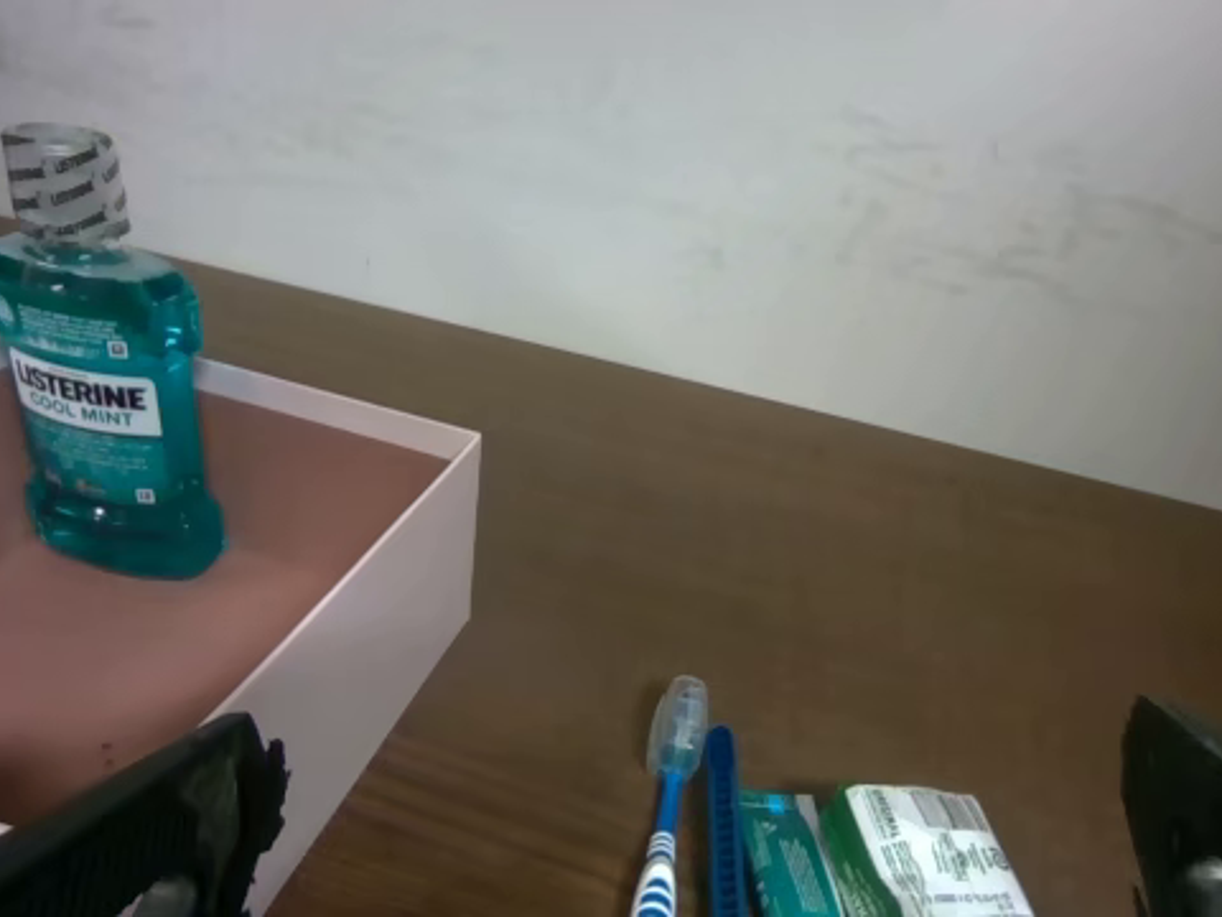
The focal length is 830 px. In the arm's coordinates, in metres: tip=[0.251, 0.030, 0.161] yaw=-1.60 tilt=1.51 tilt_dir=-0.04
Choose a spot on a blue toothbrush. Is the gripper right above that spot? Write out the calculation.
Blue toothbrush: pixel (681, 711)
Where the gripper would land: below the picture
Offset right in the picture ≈ 0.032 m
Offset up in the picture ≈ 0.161 m
Picture right, in the arm's axes = (cos(yaw), sin(yaw)) = (cos(-1.60), sin(-1.60)) = (-0.029, -1.000)
Picture up, in the arm's axes = (-sin(yaw), cos(yaw)) = (1.000, -0.029)
Move = offset right × picture right + offset up × picture up = 0.032 × (-0.029, -1.000) + 0.161 × (1.000, -0.029) = (0.160, -0.037) m
Target = tip + move = (0.251, 0.030) + (0.160, -0.037) = (0.411, -0.007) m
Distance to move = √(0.160² + (-0.037)²) = 0.164 m
Lined up (within 0.02 m)? 0.164 ≥ 0.02, so no
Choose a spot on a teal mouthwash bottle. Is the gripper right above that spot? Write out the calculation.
Teal mouthwash bottle: pixel (87, 301)
Where the gripper would land: below the picture
Offset right in the picture ≈ -0.197 m
Offset up in the picture ≈ 0.206 m
Picture right, in the arm's axes = (cos(yaw), sin(yaw)) = (cos(-1.60), sin(-1.60)) = (-0.029, -1.000)
Picture up, in the arm's axes = (-sin(yaw), cos(yaw)) = (1.000, -0.029)
Move = offset right × picture right + offset up × picture up = -0.197 × (-0.029, -1.000) + 0.206 × (1.000, -0.029) = (0.212, 0.191) m
Target = tip + move = (0.251, 0.030) + (0.212, 0.191) = (0.463, 0.221) m
Distance to move = √(0.212² + 0.191²) = 0.285 m
Lined up (within 0.02 m)? 0.285 ≥ 0.02, so no
